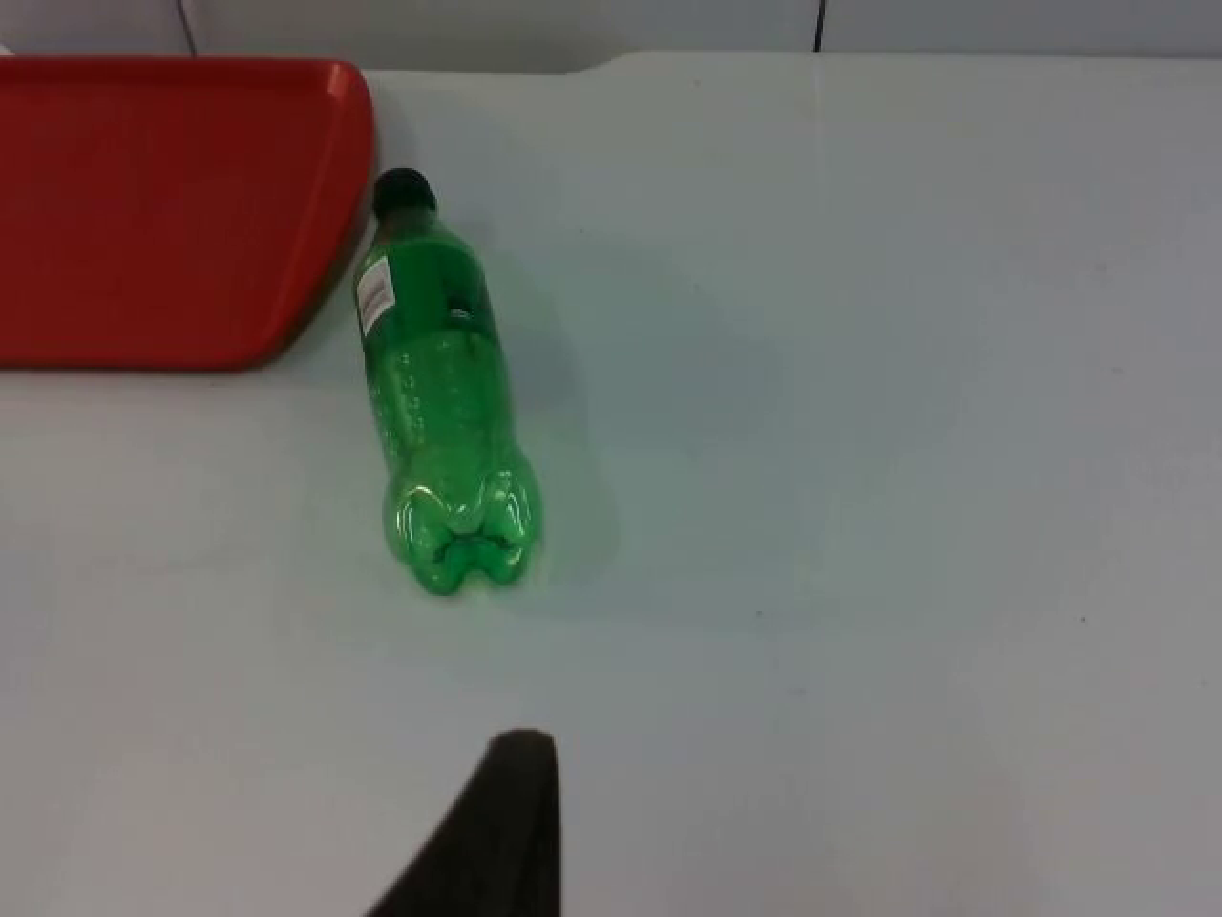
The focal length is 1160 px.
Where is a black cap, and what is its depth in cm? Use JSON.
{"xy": [401, 190], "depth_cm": 58.0}
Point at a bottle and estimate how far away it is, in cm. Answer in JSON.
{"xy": [461, 511], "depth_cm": 44.8}
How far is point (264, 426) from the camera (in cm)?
53.7
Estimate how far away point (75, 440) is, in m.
0.533
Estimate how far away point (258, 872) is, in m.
0.404
